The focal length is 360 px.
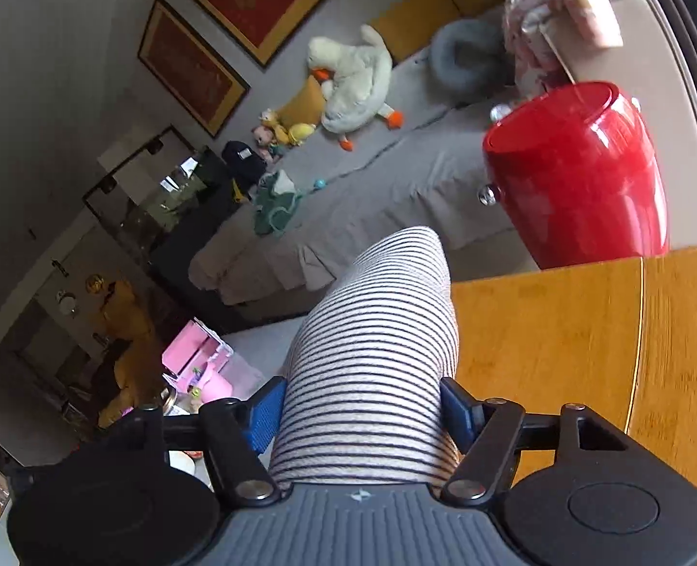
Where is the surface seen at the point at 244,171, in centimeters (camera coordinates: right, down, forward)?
(-69.7, -74.9, 227.5)

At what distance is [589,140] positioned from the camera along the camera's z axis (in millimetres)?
316

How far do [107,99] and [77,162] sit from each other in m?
0.928

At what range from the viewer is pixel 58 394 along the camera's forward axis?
3.784 m

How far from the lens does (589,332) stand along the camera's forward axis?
0.178 metres

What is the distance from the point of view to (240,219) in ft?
7.502

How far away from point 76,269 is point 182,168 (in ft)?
9.833

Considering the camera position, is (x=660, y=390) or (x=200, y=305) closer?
(x=660, y=390)

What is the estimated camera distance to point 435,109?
1.245 m

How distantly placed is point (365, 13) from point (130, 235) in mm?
2341

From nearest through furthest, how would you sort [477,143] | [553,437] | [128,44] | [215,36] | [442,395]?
[553,437] < [442,395] < [477,143] < [215,36] < [128,44]

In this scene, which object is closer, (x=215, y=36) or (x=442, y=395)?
(x=442, y=395)

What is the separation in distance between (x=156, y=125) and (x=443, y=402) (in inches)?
134.31

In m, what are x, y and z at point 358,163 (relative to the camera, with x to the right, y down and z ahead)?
(0.045, -0.567, 1.647)

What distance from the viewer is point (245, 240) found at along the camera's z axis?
2.129 meters

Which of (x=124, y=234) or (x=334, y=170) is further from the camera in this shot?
(x=124, y=234)

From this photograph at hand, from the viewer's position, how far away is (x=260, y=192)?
2.086 metres

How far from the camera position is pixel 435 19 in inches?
43.15

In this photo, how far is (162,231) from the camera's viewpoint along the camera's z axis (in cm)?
257.4

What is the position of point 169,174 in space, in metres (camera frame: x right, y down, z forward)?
(-1.502, -0.925, 2.674)

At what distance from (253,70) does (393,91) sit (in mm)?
1023

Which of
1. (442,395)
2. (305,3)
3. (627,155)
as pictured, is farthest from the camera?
(305,3)

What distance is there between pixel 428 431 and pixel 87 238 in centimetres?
552.5
